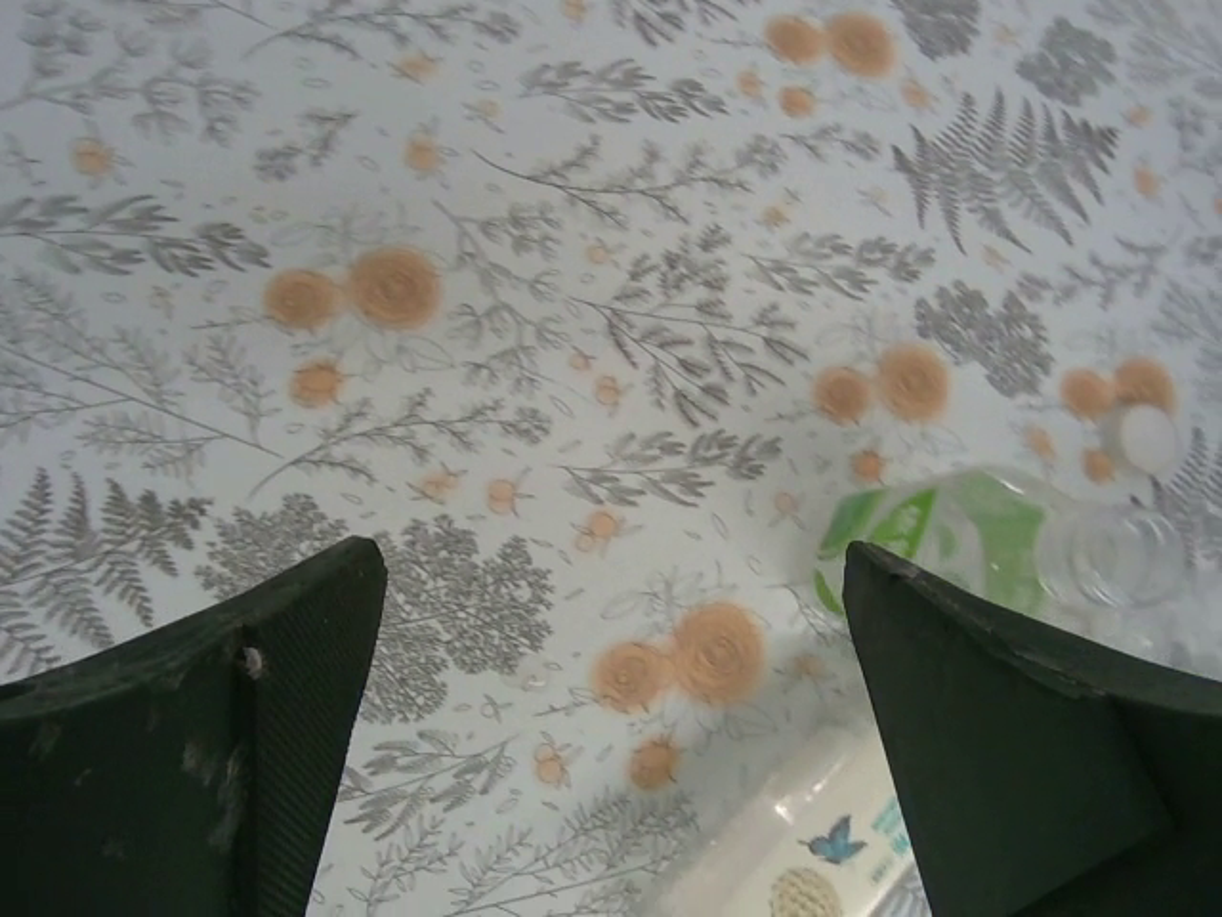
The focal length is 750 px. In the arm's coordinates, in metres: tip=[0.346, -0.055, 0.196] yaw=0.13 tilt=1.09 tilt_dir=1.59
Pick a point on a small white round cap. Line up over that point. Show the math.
Small white round cap: pixel (1144, 436)
Going straight down, the gripper lands at: (524, 591)
Offset right in the picture ≈ 0.329 m
Offset up in the picture ≈ 0.086 m
Picture right, in the arm's axes = (cos(yaw), sin(yaw)) = (cos(0.13), sin(0.13)) = (0.992, 0.130)
Picture up, in the arm's axes = (-sin(yaw), cos(yaw)) = (-0.130, 0.992)
Move = offset right × picture right + offset up × picture up = 0.329 × (0.992, 0.130) + 0.086 × (-0.130, 0.992) = (0.315, 0.128) m
Goal = tip + move = (0.346, -0.055) + (0.315, 0.128) = (0.661, 0.073) m
Length of the move = √(0.315² + 0.128²) = 0.340 m
Lined up already (within 0.02 m)? 0.340 ≥ 0.02, so no
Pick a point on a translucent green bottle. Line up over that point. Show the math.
Translucent green bottle: pixel (942, 533)
Going straight down, the gripper lands at: (524, 591)
Offset right in the picture ≈ 0.139 m
Offset up in the picture ≈ 0.018 m
Picture right, in the arm's axes = (cos(yaw), sin(yaw)) = (cos(0.13), sin(0.13)) = (0.992, 0.130)
Picture up, in the arm's axes = (-sin(yaw), cos(yaw)) = (-0.130, 0.992)
Move = offset right × picture right + offset up × picture up = 0.139 × (0.992, 0.130) + 0.018 × (-0.130, 0.992) = (0.136, 0.036) m
Goal = tip + move = (0.346, -0.055) + (0.136, 0.036) = (0.482, -0.019) m
Length of the move = √(0.136² + 0.036²) = 0.141 m
Lined up already (within 0.02 m)? 0.141 ≥ 0.02, so no
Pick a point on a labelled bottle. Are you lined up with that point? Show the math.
Labelled bottle: pixel (823, 856)
Going straight down, the gripper lands at: (524, 591)
Offset right in the picture ≈ 0.108 m
Offset up in the picture ≈ -0.097 m
Picture right, in the arm's axes = (cos(yaw), sin(yaw)) = (cos(0.13), sin(0.13)) = (0.992, 0.130)
Picture up, in the arm's axes = (-sin(yaw), cos(yaw)) = (-0.130, 0.992)
Move = offset right × picture right + offset up × picture up = 0.108 × (0.992, 0.130) + (-0.097) × (-0.130, 0.992) = (0.120, -0.082) m
Goal = tip + move = (0.346, -0.055) + (0.120, -0.082) = (0.466, -0.137) m
Length of the move = √(0.120² + (-0.082)²) = 0.145 m
Lined up (within 0.02 m)? 0.145 ≥ 0.02, so no
